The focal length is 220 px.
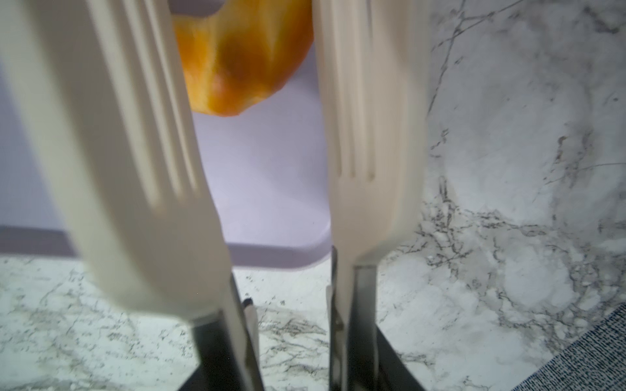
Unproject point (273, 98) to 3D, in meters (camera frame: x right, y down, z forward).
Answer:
(-0.016, -0.043, 0.113)

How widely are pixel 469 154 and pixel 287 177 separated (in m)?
0.120

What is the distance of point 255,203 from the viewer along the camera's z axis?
135mm

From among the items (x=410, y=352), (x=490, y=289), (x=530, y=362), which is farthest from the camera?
(x=530, y=362)

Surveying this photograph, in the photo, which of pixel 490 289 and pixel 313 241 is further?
pixel 490 289

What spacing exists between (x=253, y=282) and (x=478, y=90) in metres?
0.188

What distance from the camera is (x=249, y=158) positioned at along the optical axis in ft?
0.405

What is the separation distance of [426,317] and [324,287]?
0.360ft

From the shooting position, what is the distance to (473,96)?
0.424 feet

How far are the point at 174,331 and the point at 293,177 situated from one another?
0.505 ft

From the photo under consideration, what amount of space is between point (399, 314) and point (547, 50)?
0.661ft

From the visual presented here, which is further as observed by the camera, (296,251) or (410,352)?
(410,352)

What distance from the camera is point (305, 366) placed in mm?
211

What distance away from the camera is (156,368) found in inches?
7.36

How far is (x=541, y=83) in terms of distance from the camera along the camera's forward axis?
13.1 centimetres

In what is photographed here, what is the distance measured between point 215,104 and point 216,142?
29 millimetres

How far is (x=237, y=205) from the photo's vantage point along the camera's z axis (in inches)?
5.28

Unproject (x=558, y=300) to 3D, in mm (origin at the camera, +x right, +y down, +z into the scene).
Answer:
(255, 106, 219)

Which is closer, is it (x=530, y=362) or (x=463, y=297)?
(x=463, y=297)

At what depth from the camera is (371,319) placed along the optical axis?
62 millimetres

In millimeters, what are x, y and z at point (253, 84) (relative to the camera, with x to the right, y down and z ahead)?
(-21, -40, 91)

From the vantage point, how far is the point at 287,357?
0.664 feet

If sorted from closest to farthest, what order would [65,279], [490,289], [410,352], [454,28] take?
[454,28] < [65,279] < [490,289] < [410,352]
